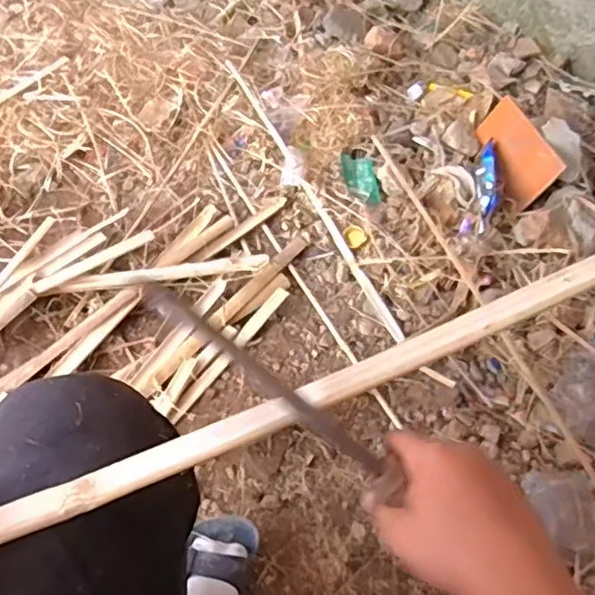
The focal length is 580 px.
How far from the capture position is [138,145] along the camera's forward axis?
1138 mm

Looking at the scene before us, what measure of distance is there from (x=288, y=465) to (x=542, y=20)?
112.9 centimetres

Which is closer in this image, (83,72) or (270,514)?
(270,514)

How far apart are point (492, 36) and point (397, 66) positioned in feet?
0.82

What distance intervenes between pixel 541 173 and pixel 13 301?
34.98 inches

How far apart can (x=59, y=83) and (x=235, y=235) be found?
50.4cm

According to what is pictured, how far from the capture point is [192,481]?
1.474ft

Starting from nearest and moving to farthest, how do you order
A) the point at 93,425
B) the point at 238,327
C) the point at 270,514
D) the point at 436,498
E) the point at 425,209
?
the point at 436,498 → the point at 93,425 → the point at 270,514 → the point at 238,327 → the point at 425,209

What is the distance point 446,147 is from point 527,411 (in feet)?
1.66

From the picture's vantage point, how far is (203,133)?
44.92 inches

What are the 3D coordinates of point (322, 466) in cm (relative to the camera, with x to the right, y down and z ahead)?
(3.6, 24.0, 83.2)

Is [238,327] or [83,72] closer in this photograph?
[238,327]

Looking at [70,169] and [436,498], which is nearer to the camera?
[436,498]

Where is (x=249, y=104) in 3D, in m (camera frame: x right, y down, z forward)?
(-0.096, -0.384, 1.153)

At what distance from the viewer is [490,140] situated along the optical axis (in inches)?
42.31

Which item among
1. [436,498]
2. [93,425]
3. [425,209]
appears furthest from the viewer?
[425,209]

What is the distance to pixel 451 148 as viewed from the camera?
43.07 inches

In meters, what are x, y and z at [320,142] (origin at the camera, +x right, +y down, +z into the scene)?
(0.044, -0.295, 1.107)

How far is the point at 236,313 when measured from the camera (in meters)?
0.95

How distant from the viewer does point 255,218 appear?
3.472 feet

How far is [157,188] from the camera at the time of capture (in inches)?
43.36

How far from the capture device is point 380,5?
4.476 feet

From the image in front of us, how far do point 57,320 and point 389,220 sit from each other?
0.59 meters
